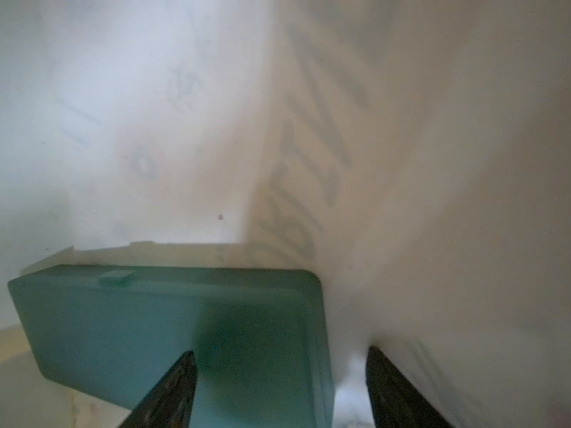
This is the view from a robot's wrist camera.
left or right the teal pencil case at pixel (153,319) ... left
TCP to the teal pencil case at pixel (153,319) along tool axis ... 0.7 centimetres
